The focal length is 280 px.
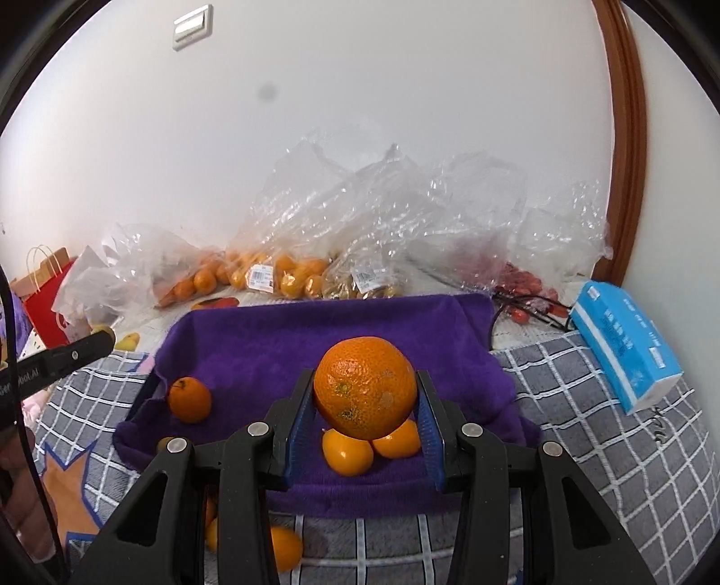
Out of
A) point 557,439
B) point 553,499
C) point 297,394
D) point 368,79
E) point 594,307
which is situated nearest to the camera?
point 553,499

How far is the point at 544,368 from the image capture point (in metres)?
0.24

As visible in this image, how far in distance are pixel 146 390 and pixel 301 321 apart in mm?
192

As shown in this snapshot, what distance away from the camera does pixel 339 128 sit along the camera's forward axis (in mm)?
355

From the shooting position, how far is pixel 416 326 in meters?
0.30

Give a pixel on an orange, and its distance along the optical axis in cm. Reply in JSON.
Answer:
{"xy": [365, 394], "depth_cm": 9.5}

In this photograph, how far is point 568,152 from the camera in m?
0.33

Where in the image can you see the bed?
[330,556]

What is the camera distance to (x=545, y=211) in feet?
1.21

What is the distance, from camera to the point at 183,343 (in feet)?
0.88

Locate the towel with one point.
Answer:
[324,342]

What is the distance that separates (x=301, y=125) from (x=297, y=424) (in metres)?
0.42

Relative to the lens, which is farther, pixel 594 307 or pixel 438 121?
pixel 438 121

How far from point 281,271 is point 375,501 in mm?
313

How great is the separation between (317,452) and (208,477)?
14.2cm

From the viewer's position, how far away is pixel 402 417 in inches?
3.87

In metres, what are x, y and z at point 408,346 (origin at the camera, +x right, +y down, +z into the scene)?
(0.045, 0.041, 0.284)

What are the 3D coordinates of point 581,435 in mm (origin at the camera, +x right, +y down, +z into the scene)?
(188, 112, 167)

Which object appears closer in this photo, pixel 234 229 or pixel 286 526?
pixel 286 526

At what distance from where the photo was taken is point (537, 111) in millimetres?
303

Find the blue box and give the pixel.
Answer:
[631,347]
